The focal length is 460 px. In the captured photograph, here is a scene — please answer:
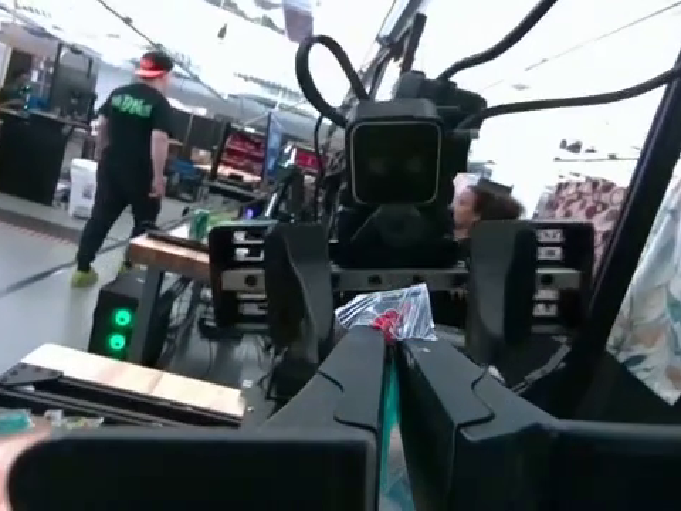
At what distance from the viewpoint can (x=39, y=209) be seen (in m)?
4.805

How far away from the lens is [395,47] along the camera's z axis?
6.948 feet

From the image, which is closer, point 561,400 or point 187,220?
point 561,400

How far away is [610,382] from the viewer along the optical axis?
8.402ft

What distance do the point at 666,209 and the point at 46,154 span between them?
5497 mm

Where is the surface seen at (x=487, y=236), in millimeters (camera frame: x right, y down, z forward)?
(63, -8, 195)

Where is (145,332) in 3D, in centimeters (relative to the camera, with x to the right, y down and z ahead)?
(-77.2, 30.7, 182.4)

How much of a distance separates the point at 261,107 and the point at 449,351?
5.363 meters

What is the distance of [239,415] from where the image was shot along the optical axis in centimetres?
68.7

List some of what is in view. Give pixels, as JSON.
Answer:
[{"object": "person", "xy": [125, 163]}]

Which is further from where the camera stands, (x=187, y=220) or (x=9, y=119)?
(x=9, y=119)

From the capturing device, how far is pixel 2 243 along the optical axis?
3.636m

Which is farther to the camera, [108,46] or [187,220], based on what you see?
[108,46]

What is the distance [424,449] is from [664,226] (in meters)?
3.031

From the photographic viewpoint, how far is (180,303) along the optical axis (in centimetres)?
251.0

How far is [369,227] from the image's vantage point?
231 mm

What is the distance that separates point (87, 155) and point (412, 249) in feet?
18.708

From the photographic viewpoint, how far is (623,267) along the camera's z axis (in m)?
0.594
